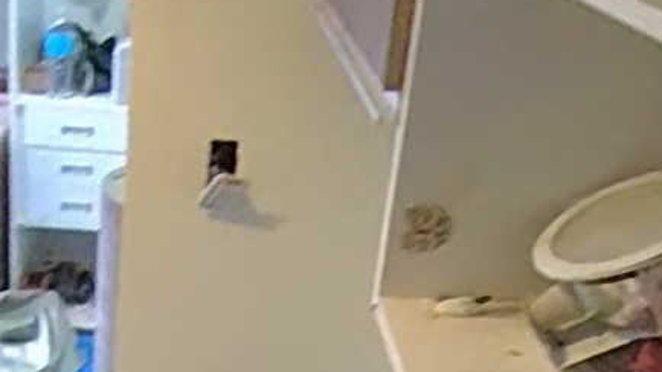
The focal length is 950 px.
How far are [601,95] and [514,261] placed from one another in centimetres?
18.8

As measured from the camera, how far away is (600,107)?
3.029 feet

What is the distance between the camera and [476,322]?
0.95 m

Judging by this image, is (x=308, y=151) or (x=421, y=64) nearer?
(x=421, y=64)

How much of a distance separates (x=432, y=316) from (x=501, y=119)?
0.696 feet

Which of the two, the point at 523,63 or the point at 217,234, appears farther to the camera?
the point at 217,234

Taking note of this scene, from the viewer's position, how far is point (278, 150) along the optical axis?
179.3 cm

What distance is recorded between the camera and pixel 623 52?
90.7 cm

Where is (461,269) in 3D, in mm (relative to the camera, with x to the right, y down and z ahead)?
(133, 85, 973)

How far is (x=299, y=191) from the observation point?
6.077ft

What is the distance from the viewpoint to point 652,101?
3.012ft

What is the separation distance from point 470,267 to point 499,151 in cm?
12.5

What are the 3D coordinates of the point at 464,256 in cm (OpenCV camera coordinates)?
(13.6, 7.2, 96.8)

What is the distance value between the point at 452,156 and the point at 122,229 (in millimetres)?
1082

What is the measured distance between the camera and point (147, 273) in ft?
6.38

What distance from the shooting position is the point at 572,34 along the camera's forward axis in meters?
0.91

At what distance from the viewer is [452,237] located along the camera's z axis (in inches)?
37.79

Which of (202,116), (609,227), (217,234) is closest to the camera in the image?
(609,227)

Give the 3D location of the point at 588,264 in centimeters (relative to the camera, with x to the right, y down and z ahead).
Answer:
(22.4, 6.9, 82.8)

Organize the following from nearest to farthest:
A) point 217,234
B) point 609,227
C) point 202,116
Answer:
point 609,227 < point 202,116 < point 217,234

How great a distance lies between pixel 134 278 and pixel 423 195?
1.14 metres

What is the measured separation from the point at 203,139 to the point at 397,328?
2.712 feet

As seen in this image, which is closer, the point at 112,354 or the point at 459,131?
the point at 459,131
